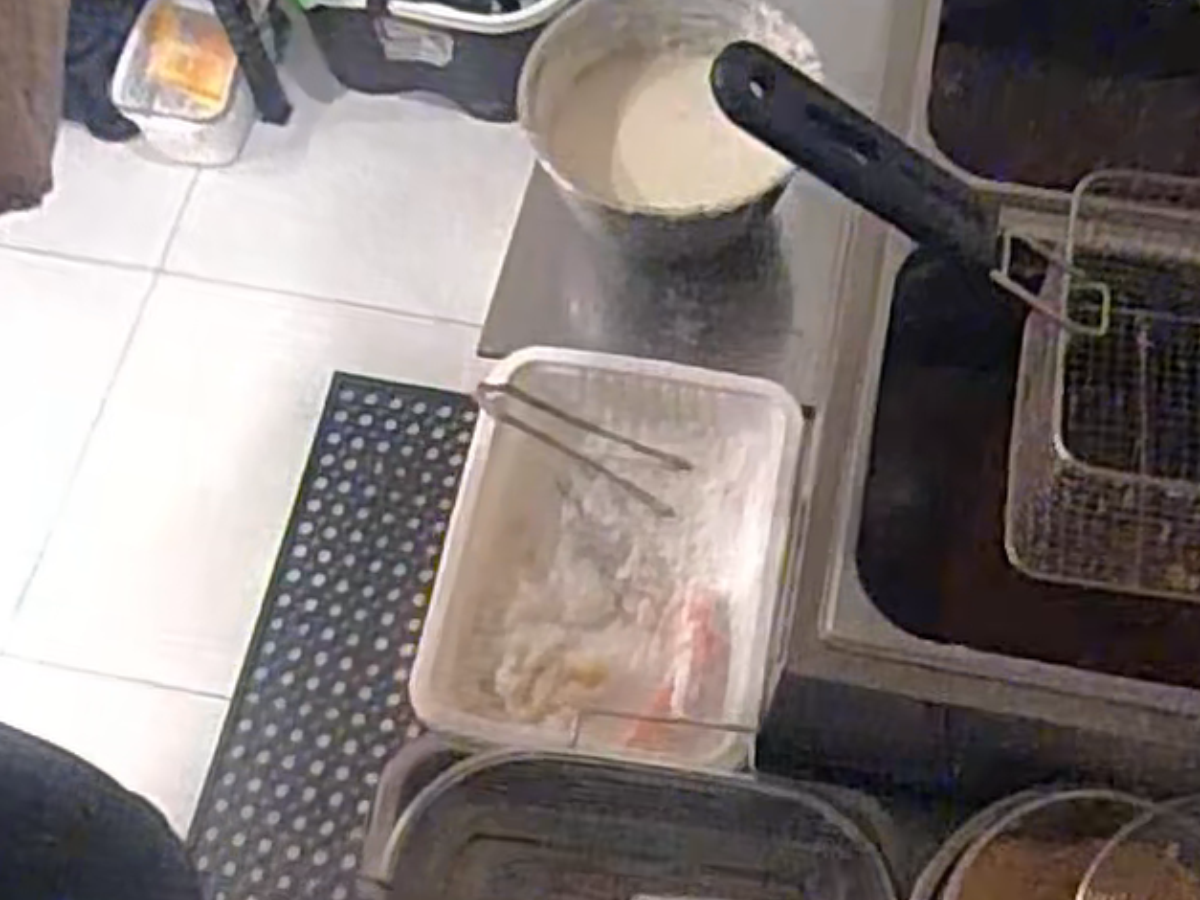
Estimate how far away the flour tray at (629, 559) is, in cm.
78.5
